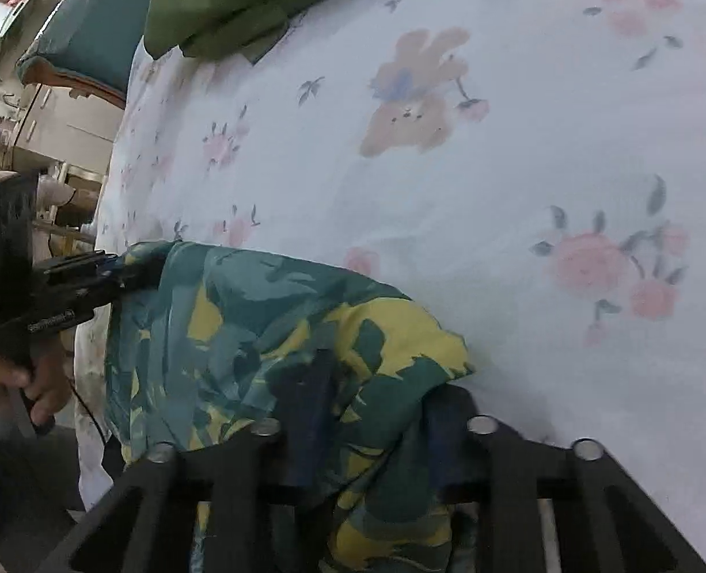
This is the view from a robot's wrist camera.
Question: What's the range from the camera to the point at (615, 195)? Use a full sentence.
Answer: The point at (615, 195) has a depth from the camera of 9.0cm.

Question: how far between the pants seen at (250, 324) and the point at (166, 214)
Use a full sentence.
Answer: Taking depth into account, the pants seen at (250, 324) and the point at (166, 214) are 18.8cm apart.

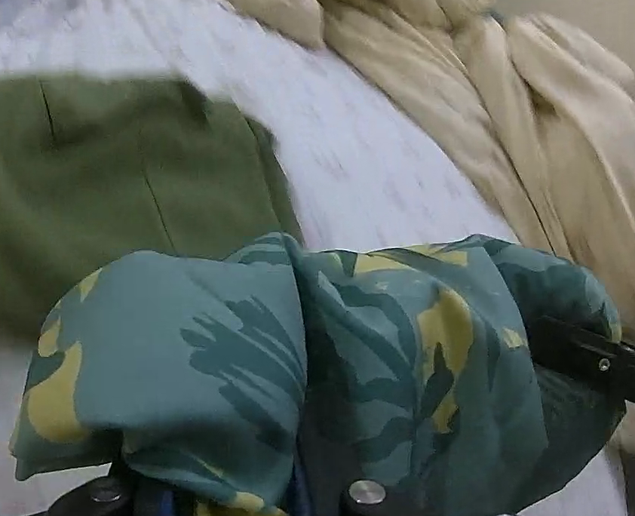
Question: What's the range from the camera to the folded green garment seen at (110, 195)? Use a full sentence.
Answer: The folded green garment seen at (110, 195) has a depth from the camera of 28.5cm.

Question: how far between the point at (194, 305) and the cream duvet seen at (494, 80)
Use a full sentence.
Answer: Taking depth into account, the point at (194, 305) and the cream duvet seen at (494, 80) are 85.1cm apart.

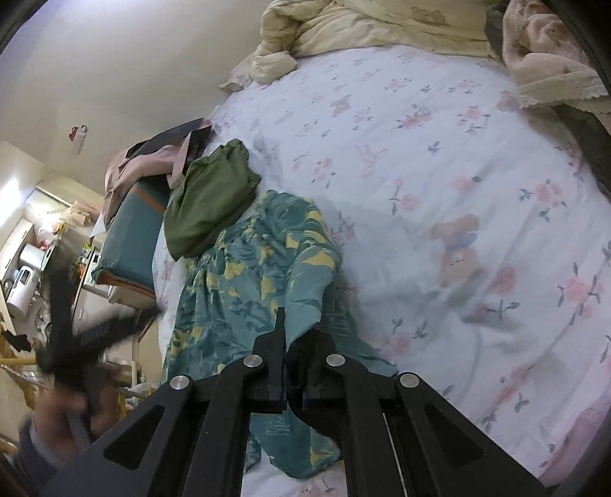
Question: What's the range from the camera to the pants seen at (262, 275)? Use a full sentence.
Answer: The pants seen at (262, 275) have a depth from the camera of 33.6cm.

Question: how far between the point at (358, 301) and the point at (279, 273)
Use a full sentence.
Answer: Taking depth into account, the point at (358, 301) and the point at (279, 273) are 11.7cm apart.

